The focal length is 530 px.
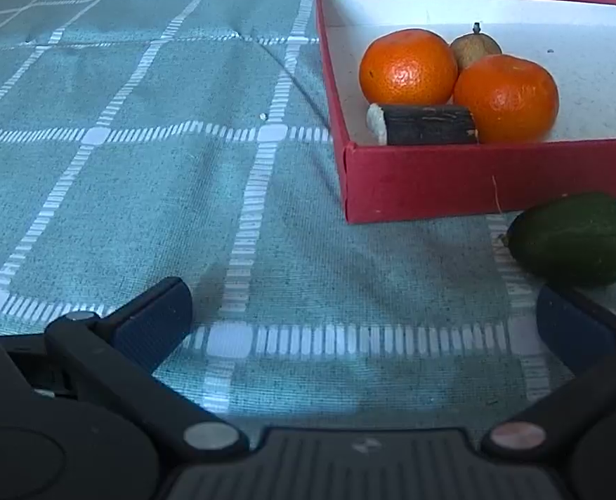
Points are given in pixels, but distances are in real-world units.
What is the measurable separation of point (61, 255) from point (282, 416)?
4.00 inches

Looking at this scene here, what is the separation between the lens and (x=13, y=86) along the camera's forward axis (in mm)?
274

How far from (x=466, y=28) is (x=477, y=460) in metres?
0.30

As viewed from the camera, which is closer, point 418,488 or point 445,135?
point 418,488

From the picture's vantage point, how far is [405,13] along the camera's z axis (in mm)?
300

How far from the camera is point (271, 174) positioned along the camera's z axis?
0.21 meters

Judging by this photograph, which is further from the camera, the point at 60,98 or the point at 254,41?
the point at 254,41

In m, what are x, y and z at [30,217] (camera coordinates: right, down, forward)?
(-0.115, -0.009, 0.194)

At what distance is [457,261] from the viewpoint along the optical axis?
0.553 ft

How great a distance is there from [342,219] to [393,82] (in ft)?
0.21

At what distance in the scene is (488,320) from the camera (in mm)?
151

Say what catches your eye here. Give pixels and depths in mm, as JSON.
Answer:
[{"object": "bed", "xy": [99, 137], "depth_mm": 232}, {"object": "avocado", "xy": [571, 240], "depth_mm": 145}]

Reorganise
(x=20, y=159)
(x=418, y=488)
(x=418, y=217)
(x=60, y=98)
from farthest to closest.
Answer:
1. (x=60, y=98)
2. (x=20, y=159)
3. (x=418, y=217)
4. (x=418, y=488)

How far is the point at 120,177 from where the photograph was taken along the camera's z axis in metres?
0.21

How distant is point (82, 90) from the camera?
0.27 meters

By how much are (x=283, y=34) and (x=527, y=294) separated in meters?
0.23

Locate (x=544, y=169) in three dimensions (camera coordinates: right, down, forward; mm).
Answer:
(81, -26, 166)

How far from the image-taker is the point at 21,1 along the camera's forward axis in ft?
1.31
